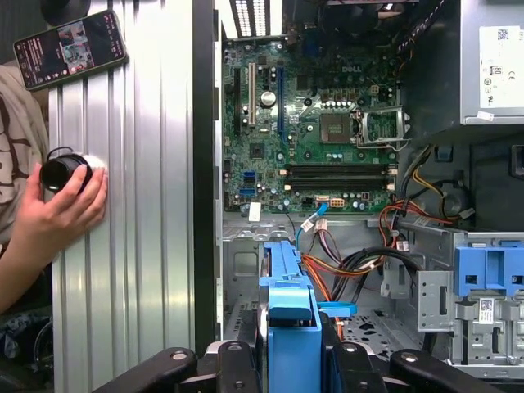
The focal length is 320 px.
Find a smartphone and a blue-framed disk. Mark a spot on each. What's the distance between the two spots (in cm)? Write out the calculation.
Smartphone: pixel (70, 47), depth ≈ 47.5 cm
Blue-framed disk: pixel (287, 322), depth ≈ 12.9 cm
Offset in the image plane ≈ 40.4 cm
Depth offset = 47.5 − 12.9 = 34.6 cm
Distance = √(offset in the image plane² + depth offset²) = √(40.4² + 34.6²) = 53.2 cm
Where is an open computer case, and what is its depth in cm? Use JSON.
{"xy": [307, 172], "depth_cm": 45.3}
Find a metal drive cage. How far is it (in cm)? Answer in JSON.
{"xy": [485, 337], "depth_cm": 31.0}
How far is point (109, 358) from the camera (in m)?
0.49
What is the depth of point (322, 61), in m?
0.45
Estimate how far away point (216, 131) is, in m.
0.31
